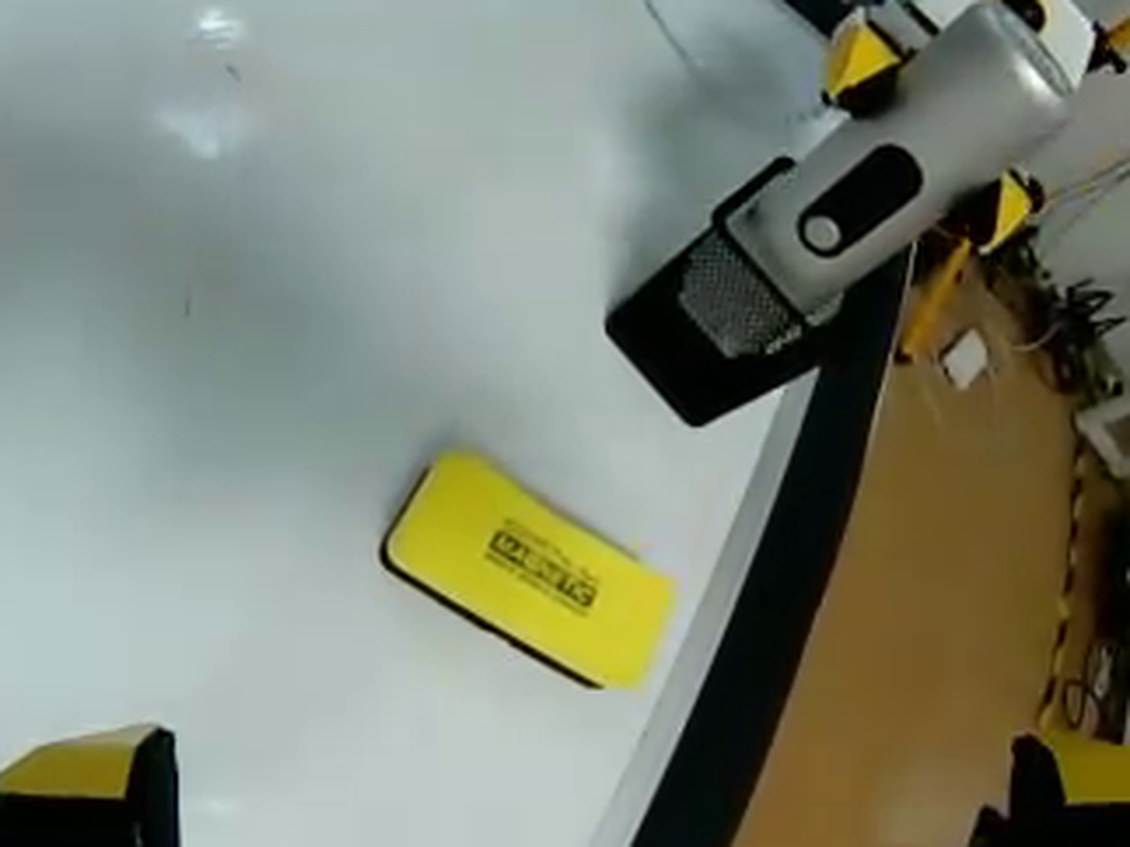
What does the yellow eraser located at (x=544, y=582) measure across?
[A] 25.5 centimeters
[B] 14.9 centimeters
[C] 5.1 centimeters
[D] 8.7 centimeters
C
